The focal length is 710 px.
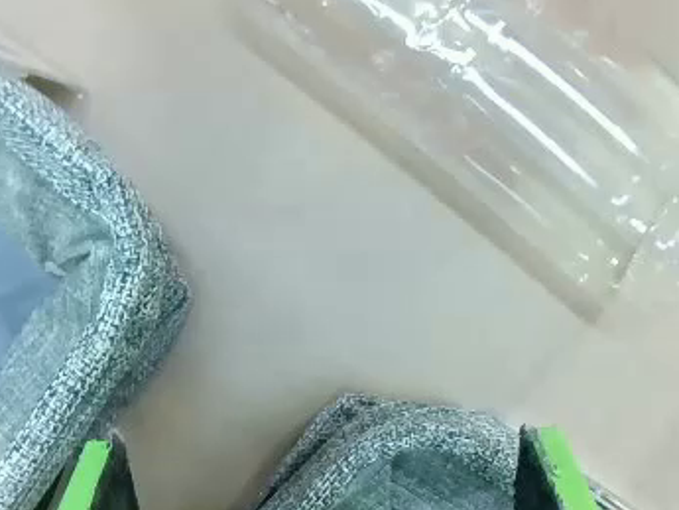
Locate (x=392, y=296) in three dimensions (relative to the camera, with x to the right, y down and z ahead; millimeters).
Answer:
(20, 16, 267)

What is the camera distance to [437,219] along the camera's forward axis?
0.275 meters

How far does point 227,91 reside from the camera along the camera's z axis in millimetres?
267

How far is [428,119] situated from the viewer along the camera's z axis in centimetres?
28.1

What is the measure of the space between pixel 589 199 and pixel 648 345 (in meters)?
0.069

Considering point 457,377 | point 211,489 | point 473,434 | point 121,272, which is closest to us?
point 121,272

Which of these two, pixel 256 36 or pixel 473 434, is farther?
pixel 256 36

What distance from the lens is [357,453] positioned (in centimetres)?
17.0

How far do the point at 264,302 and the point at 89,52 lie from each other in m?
0.120

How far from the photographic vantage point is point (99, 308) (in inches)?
5.96

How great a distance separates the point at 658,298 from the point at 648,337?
1.8cm

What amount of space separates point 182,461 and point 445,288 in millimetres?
118

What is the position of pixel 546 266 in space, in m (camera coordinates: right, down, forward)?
(0.084, 0.005, 0.282)

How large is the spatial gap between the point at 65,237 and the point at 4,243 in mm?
41

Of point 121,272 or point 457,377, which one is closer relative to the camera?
point 121,272

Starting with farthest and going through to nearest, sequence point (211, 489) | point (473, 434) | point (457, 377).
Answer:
point (457, 377), point (211, 489), point (473, 434)

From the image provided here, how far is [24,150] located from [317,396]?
0.142 metres

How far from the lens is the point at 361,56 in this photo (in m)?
0.280

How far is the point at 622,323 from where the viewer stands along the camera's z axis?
28.5 centimetres

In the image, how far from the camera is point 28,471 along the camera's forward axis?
0.476 feet

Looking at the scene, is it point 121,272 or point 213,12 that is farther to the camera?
point 213,12

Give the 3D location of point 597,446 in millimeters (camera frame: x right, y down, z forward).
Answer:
(108, 79, 275)

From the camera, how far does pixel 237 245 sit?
0.259m
